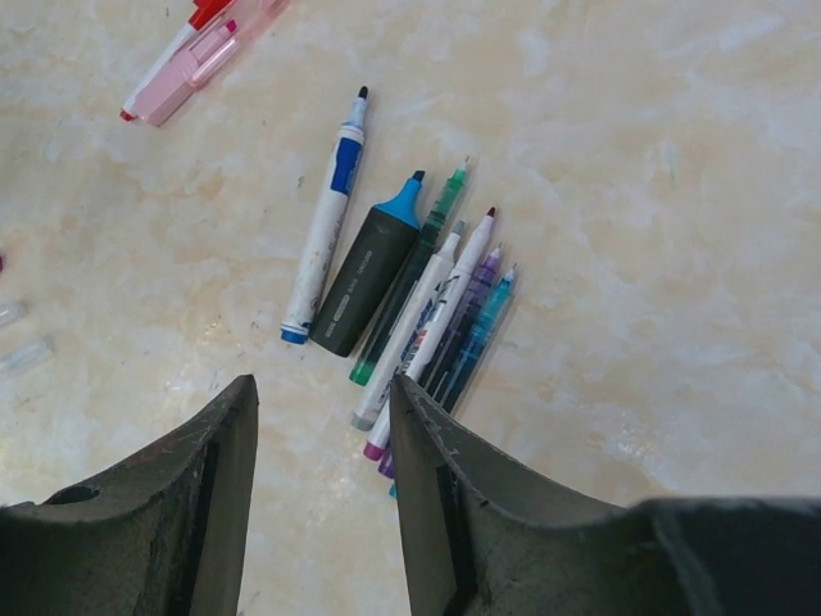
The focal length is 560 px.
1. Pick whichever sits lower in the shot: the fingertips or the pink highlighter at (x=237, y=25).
The fingertips
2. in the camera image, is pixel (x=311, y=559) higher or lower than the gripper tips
Lower
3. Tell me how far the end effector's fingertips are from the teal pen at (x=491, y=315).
13.2 cm
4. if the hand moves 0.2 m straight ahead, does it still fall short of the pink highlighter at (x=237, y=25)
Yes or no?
Yes
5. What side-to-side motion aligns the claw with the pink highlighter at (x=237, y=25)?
Left 5.6 cm
